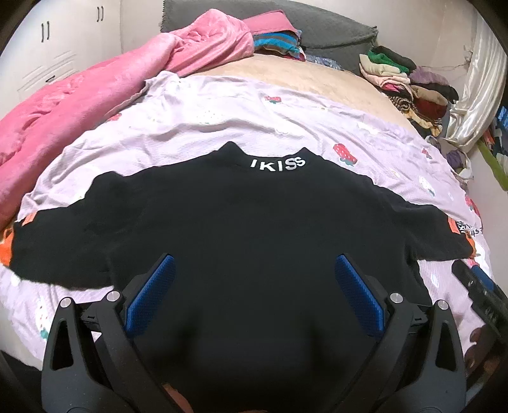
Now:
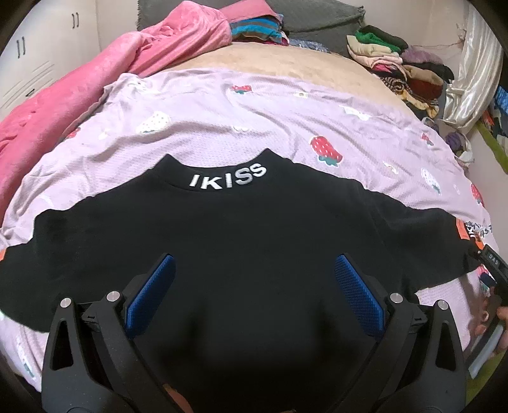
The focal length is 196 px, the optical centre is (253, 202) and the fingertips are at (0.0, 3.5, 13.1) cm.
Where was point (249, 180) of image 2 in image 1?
[294, 167]
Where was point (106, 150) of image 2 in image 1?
[167, 132]
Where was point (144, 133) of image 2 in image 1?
[201, 124]
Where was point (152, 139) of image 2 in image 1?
[209, 130]
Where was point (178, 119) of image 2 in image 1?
[229, 117]
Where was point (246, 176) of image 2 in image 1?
[292, 164]
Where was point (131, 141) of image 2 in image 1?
[190, 128]
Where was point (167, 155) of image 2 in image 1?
[230, 142]
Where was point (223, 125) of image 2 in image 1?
[268, 127]
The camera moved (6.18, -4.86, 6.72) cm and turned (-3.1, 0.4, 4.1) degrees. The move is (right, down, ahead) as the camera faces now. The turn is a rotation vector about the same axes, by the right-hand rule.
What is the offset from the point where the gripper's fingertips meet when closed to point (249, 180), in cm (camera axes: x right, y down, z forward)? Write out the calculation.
In image 1: (294, 167)
Lens distortion: small
Without the rotation = (294, 167) rotated by (3.1, -0.4, -4.1) degrees = (290, 153)
Disparity in x = 290 - 249 = 41 px
Pixels from centre = 290 - 253 = 37 px
Depth = (focal length × move right - pixels from centre × move ahead) / disparity = (196 × 6.18 - 37 × 6.72) / 41 = (1211.28 - 248.64) / 41 = 962.64 / 41 = 23.5 cm
Right of the camera = (x - centre x) × depth / focal length = (249 - 253) × 23.5 / 196 = -0.5 cm
Down from the camera = (y - centre y) × depth / focal length = (180 - 202) × 23.5 / 196 = -2.6 cm
From the fingertips = (right, down, depth) - fingertips = (-0.5, -2.6, 23.5) - (0.0, 3.5, 13.1) = (-0.5, -6.1, 10.4) cm
If I closed now, would that point be between the fingertips? no
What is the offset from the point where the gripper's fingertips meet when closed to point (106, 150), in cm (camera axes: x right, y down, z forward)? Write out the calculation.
In image 1: (167, 132)
Lens distortion: too large to triangulate
Depth by eye ≈ 22.7 cm
Right of the camera ≈ -22.2 cm
Down from the camera ≈ -7.9 cm
From the fingertips = (right, down, depth) - fingertips = (-22.2, -7.9, 22.7) - (0.0, 3.5, 13.1) = (-22.2, -11.4, 9.6) cm
If I closed now, would that point be between the fingertips? no
